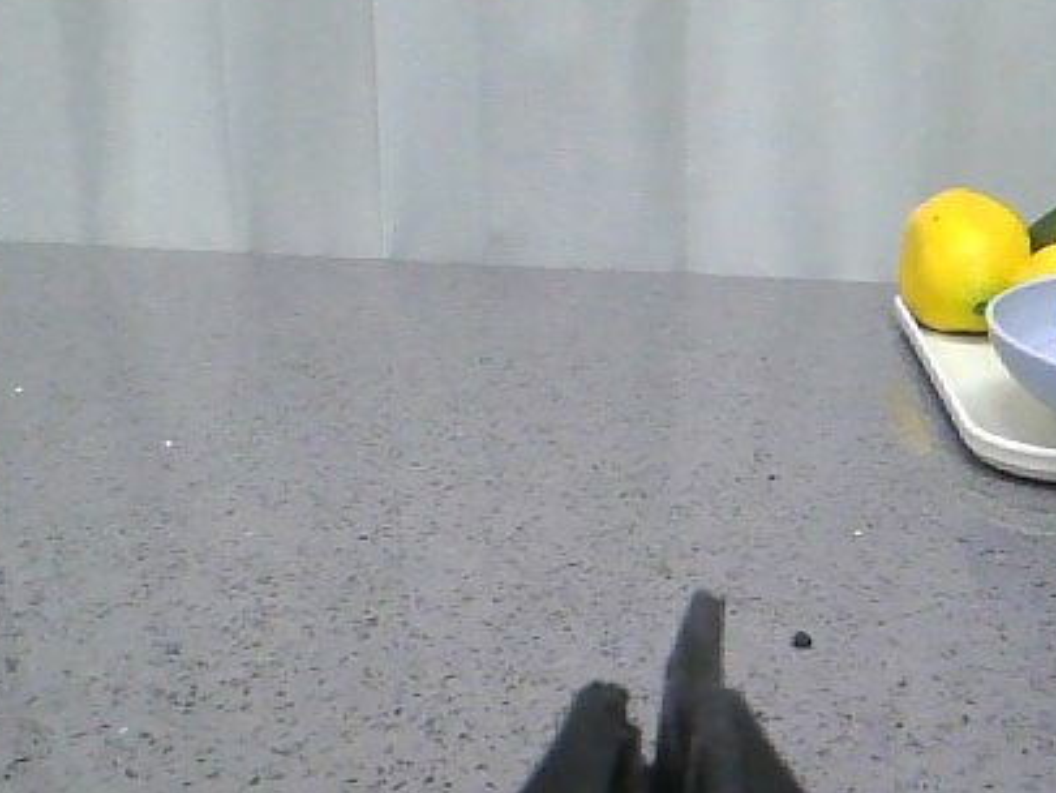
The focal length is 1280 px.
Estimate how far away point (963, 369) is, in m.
0.594
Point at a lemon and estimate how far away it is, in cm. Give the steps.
Position in the image: (963, 238)
Edge pixels: (921, 319), (992, 197)
Apparent size = sqrt((992 - 921)^2 + (319 - 197)^2) = 141 px
True size: about 6.8 cm
Depth = focal length * true size / apparent size = 1280 * 6.8 / 141 = 61.7 cm
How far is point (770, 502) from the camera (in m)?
0.434
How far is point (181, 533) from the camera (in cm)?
39.7
